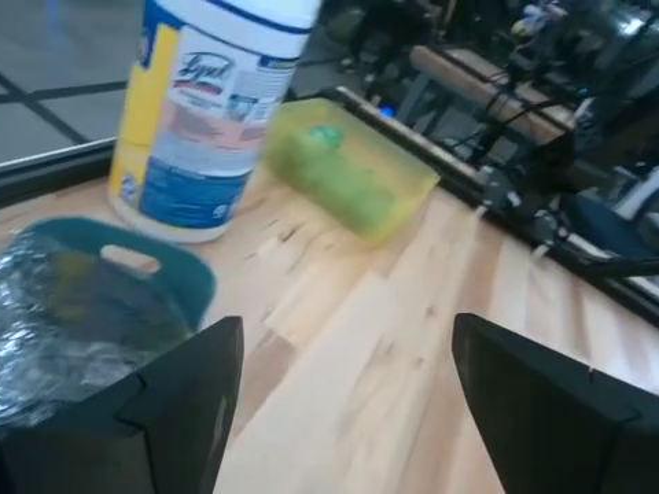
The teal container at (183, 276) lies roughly 18 centimeters from the fingertips.
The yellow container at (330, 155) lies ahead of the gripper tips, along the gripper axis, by 38 centimeters.
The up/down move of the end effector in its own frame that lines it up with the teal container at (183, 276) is 5 centimeters down.
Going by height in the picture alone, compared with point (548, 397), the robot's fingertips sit higher.
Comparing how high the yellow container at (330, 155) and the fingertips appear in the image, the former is higher.
